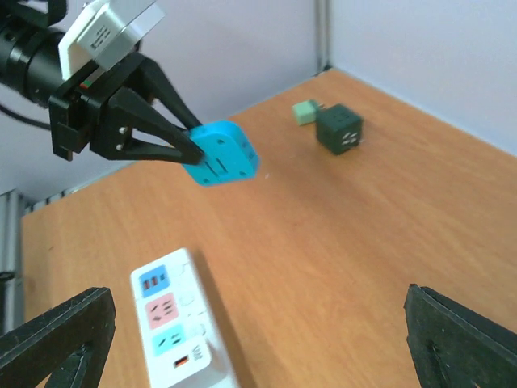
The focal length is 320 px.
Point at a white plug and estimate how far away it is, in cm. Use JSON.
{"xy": [186, 353], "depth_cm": 27.3}
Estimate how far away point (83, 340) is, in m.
0.080
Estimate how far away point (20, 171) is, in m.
0.597
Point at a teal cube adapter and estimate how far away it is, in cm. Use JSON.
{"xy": [230, 161], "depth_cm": 25.9}
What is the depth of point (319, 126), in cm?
52.2
